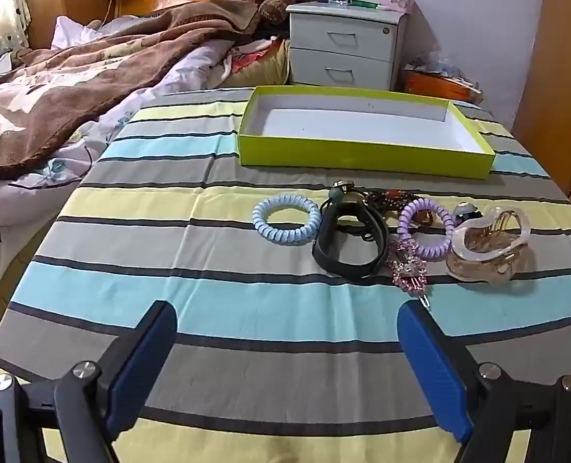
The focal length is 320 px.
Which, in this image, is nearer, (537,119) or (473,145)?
(473,145)

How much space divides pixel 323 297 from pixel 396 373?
0.231ft

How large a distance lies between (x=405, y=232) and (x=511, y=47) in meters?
1.48

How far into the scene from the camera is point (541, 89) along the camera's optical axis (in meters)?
0.86

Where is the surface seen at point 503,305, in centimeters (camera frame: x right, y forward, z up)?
(16.5, 19.8, -5.8)

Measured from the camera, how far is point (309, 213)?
0.27 m

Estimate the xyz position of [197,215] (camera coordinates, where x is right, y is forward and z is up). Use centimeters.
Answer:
(-7.5, 26.7, 1.3)

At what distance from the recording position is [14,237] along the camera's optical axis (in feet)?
1.38

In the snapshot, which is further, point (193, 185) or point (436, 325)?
point (193, 185)

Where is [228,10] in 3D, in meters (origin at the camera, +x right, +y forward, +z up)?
(-0.227, 1.043, 0.881)

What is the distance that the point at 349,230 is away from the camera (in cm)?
25.5

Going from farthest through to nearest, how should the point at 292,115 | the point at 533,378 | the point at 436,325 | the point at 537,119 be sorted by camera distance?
the point at 537,119
the point at 292,115
the point at 533,378
the point at 436,325

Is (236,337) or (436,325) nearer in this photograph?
(436,325)

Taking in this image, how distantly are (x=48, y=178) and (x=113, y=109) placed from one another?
22.1cm

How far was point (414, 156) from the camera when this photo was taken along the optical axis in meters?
0.30

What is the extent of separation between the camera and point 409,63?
1.25 m

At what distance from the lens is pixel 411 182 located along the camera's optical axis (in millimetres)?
303

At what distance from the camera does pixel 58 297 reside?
0.659ft

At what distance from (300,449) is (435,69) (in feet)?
4.85

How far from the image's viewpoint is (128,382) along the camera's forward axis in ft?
0.24

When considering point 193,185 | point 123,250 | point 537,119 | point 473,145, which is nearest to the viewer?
point 123,250

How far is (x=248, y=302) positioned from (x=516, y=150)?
1.398 ft

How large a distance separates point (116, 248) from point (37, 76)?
135.0 cm
